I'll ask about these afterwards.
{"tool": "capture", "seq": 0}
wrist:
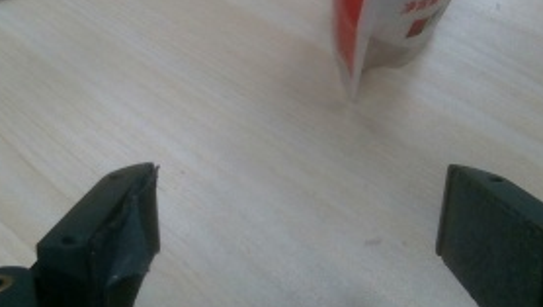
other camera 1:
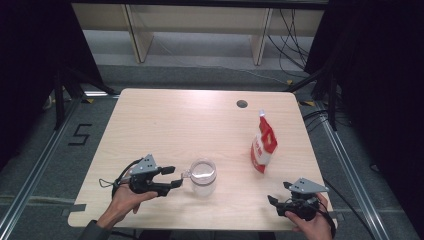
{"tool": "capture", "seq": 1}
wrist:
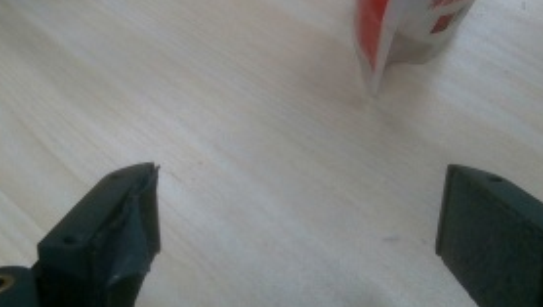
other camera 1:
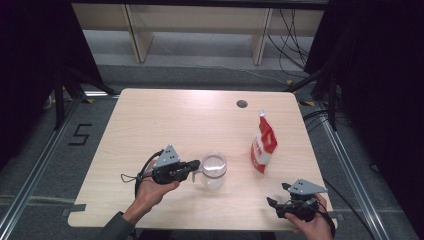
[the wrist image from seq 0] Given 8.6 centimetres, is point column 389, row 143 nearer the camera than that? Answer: no
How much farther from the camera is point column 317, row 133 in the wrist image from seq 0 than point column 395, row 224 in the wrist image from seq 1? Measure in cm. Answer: 2.3 centimetres
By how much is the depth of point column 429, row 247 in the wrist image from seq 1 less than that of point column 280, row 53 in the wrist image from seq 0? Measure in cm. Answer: 5.2 centimetres
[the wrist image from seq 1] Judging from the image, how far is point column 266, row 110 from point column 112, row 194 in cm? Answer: 9.7 centimetres
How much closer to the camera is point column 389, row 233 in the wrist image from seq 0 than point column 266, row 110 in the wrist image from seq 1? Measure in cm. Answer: 2.6 centimetres
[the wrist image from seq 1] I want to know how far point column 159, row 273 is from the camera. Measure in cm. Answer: 13.1 centimetres
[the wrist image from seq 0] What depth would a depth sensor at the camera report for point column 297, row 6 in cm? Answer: 20.5 centimetres
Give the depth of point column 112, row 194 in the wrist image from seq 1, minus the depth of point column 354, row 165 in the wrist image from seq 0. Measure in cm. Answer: -7.9 centimetres
